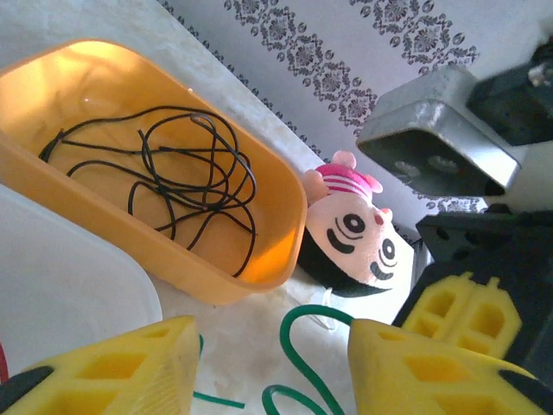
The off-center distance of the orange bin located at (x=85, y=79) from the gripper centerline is 16.8 cm left.
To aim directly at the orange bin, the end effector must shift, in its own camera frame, up.
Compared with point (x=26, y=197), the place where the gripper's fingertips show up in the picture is lower.
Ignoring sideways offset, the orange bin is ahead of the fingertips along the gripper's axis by 25.0 cm.
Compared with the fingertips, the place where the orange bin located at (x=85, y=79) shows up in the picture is higher.
